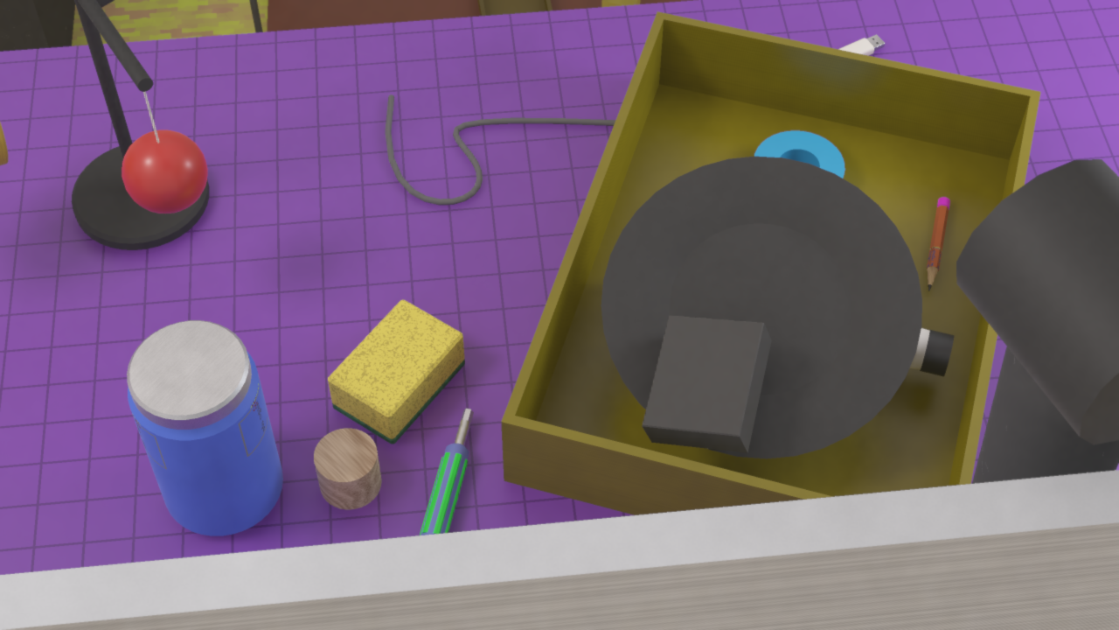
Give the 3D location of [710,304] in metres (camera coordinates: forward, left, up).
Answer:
(1.158, -0.104, 0.008)

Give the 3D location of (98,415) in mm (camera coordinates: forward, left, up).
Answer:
(1187, 325, -71)

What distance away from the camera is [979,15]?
56.26 inches

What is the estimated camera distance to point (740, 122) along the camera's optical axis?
4.431 ft

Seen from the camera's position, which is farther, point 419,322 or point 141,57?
point 141,57

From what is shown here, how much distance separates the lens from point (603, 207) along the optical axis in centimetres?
125.0

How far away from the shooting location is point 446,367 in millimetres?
1185

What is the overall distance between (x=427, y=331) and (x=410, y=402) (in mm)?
55

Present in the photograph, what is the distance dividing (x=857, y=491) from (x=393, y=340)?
0.34m

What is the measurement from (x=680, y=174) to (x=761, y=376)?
259mm

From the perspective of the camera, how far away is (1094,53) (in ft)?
4.60

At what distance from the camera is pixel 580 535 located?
0.56 metres

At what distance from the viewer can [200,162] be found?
1.13 m

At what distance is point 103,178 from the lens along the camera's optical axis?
4.262 ft

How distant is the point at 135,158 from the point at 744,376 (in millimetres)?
428

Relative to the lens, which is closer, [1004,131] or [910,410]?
[910,410]

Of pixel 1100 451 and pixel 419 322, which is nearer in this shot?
pixel 1100 451
